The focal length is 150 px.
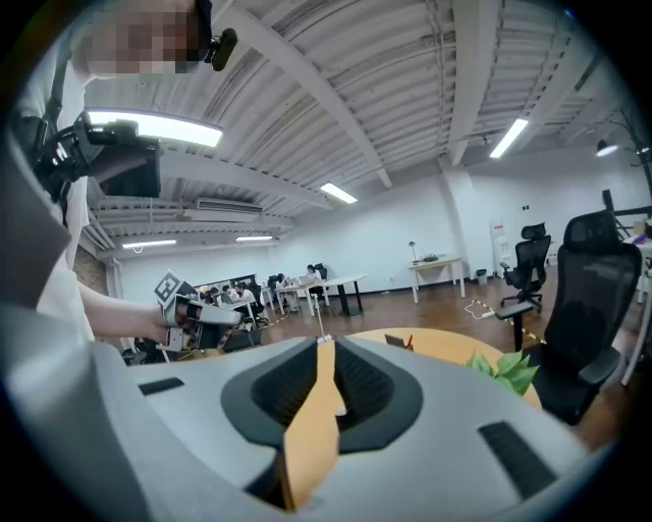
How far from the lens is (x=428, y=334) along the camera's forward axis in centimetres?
66.1

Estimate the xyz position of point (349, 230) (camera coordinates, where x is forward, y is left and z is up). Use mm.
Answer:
(4301, -723, 799)

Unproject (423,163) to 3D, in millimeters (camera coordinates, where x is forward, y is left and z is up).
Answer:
(2995, -2392, 2310)

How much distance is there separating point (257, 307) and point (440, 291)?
438.0 centimetres

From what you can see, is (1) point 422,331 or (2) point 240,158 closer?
(1) point 422,331

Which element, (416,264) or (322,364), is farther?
(416,264)

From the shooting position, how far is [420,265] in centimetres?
264.4

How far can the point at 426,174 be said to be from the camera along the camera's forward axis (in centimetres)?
302.1

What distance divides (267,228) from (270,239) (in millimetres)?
419

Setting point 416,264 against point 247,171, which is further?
point 416,264

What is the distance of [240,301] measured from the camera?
10.836 feet

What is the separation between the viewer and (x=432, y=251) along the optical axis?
10.551 feet

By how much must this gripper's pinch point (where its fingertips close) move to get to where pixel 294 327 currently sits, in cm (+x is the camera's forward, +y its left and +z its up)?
(312.4, 65.4, -148.5)

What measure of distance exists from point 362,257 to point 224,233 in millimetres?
4623

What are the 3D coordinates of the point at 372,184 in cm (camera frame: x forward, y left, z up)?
(375.1, -127.0, 199.1)

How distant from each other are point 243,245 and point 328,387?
5.483m

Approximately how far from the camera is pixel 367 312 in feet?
10.064

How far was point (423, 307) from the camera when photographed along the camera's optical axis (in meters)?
2.482

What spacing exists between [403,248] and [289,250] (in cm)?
386.0

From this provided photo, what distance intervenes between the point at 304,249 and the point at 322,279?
1.413m

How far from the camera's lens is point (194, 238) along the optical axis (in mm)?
3953

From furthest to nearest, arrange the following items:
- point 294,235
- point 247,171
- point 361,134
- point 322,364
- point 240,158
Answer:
point 294,235 > point 247,171 > point 240,158 > point 361,134 > point 322,364

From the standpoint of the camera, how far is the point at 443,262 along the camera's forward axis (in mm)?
2363

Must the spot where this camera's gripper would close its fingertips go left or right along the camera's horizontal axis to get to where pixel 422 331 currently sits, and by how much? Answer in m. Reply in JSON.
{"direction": "right", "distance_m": 0.540}

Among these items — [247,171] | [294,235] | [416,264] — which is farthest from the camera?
[294,235]

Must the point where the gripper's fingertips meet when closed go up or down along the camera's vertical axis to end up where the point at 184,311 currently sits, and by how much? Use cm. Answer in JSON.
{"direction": "down", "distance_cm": 4.8}

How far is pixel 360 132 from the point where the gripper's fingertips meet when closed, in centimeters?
232.1
